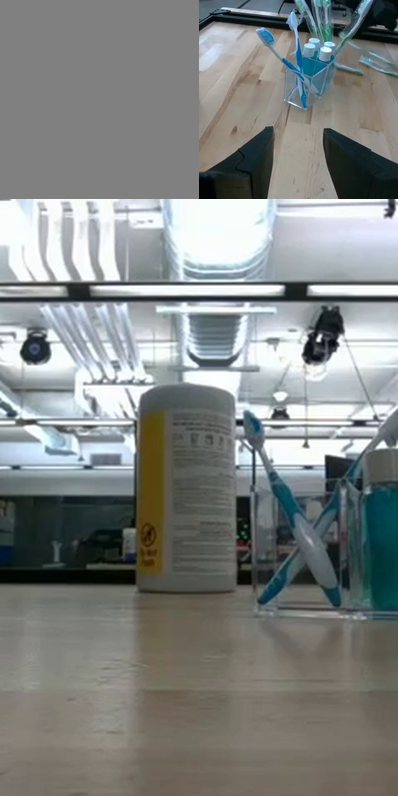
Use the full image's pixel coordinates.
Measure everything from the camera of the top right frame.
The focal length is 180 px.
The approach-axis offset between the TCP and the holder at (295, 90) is 26.4 cm.
